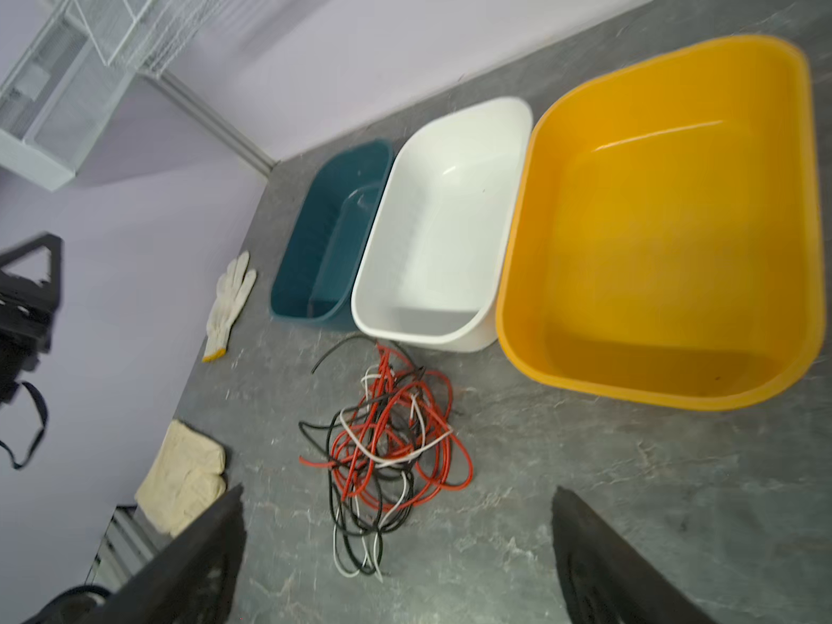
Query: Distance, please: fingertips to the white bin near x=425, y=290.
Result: ~12.5 inches
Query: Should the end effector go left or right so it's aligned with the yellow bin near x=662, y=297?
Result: right
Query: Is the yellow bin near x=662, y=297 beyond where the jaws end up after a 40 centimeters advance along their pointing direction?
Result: no
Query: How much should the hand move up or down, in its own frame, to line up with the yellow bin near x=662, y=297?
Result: down 1.0 inches
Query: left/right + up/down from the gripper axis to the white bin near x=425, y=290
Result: right 1.4 inches, down 3.1 inches
